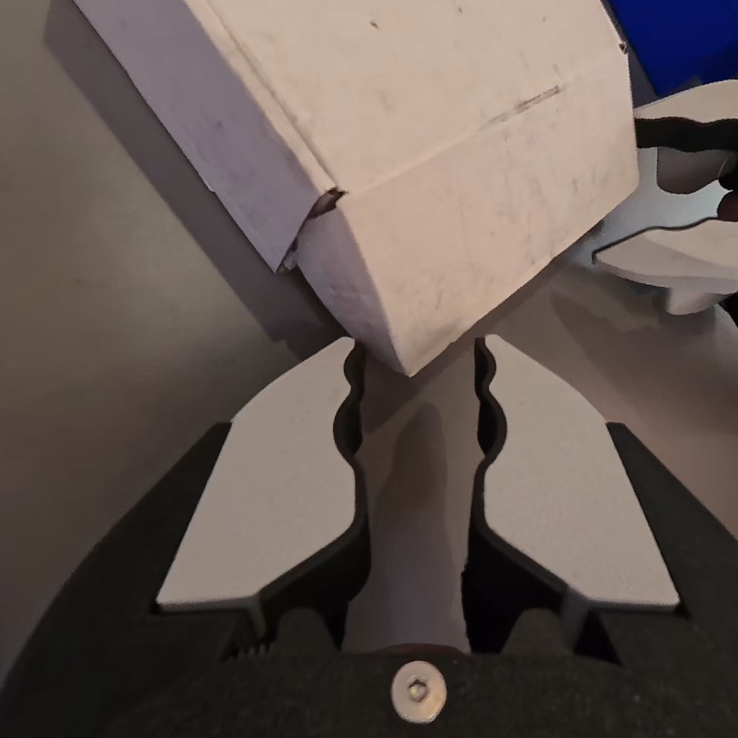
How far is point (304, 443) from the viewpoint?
89mm

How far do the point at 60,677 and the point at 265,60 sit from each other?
0.117m

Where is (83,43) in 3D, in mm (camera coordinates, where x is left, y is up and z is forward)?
(82, 96, 148)

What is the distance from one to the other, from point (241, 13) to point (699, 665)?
14.4 cm

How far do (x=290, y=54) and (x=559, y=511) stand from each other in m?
0.115

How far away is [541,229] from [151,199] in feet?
0.408

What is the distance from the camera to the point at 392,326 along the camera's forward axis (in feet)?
0.407

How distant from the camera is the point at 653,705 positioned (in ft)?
0.143

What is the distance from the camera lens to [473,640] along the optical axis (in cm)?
15.9

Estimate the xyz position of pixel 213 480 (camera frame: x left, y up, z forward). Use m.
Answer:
(0.026, -0.020, 0.084)

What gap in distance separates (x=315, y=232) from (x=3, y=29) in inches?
4.11

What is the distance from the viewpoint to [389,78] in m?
0.119

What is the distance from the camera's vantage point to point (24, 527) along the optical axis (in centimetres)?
12.2

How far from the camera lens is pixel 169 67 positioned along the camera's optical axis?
0.410 feet

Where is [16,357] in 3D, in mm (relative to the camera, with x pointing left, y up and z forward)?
(87, 3, 128)

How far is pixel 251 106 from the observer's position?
0.354 ft

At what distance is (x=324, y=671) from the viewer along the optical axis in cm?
5.1
